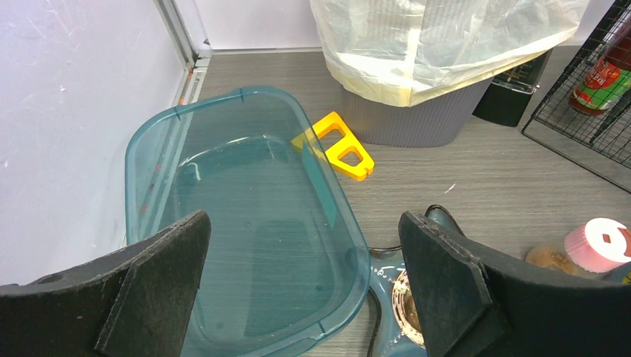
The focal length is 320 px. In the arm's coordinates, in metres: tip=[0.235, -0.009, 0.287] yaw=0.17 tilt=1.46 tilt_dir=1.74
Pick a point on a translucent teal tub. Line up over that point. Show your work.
Translucent teal tub: pixel (216, 161)
Where the gripper would land: (324, 324)
Gap right in the picture ≈ -0.170 m
Gap up in the picture ≈ 0.246 m
Picture right, in the arm's axes = (cos(yaw), sin(yaw)) = (cos(0.17), sin(0.17)) = (0.986, 0.169)
Picture up, in the arm's axes = (-sin(yaw), cos(yaw)) = (-0.169, 0.986)
Move = gap right * picture right + gap up * picture up = -0.170 * (0.986, 0.169) + 0.246 * (-0.169, 0.986) = (-0.209, 0.214) m
Target = tip + move = (0.235, -0.009) + (-0.209, 0.214) = (0.026, 0.205) m
Distance to move = sqrt((-0.209)^2 + 0.214^2) = 0.299 m
Lined up already (within 0.02 m)? 0.299 >= 0.02, so no
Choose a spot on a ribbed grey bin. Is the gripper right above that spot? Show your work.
Ribbed grey bin: pixel (423, 126)
Where the gripper would land: (324, 324)
Gap right in the picture ≈ 0.153 m
Gap up in the picture ≈ 0.257 m
Picture right, in the arm's axes = (cos(yaw), sin(yaw)) = (cos(0.17), sin(0.17)) = (0.986, 0.169)
Picture up, in the arm's axes = (-sin(yaw), cos(yaw)) = (-0.169, 0.986)
Move = gap right * picture right + gap up * picture up = 0.153 * (0.986, 0.169) + 0.257 * (-0.169, 0.986) = (0.107, 0.279) m
Target = tip + move = (0.235, -0.009) + (0.107, 0.279) = (0.342, 0.270) m
Distance to move = sqrt(0.107^2 + 0.279^2) = 0.299 m
Lined up (within 0.02 m)? 0.299 >= 0.02, so no
